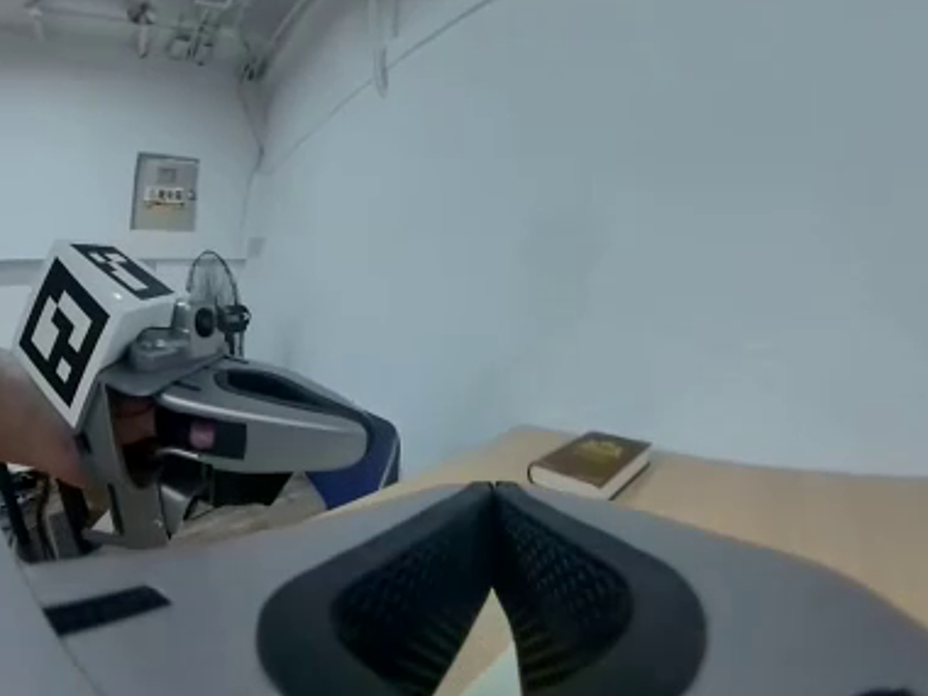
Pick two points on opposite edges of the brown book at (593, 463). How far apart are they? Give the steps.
Real size ≈ 17.9 cm
Edges: (545, 456), (637, 471)
Apparent size = √((637 − 545)² + (471 − 456)²) = 93 px
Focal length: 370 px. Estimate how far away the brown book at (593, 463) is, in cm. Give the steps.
Distance from the camera = focal length × real size ÷ apparent size = 370 × 17.9 ÷ 93 = 71.2 cm
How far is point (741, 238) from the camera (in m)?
0.675
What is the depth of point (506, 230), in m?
1.051
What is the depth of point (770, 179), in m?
0.629
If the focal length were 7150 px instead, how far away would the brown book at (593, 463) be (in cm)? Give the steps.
Distance from the camera = focal length × real size ÷ apparent size = 7150 × 17.9 ÷ 93 = 1376.2 cm
